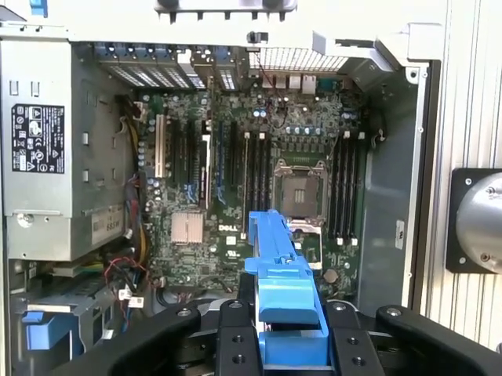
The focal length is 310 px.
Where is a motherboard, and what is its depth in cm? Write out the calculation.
Position in the image: (223, 156)
Opposite edges: (143, 196), (363, 188)
Span in the image = sqrt((363 - 143)**2 + (196 - 188)**2) = 220 px
Real span ~ 31.9 cm
Depth = focal length * real span / span in the image = 310 * 31.9 / 220 = 45.0 cm
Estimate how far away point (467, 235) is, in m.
0.457
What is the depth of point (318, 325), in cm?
10.4
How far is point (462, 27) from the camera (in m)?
0.445
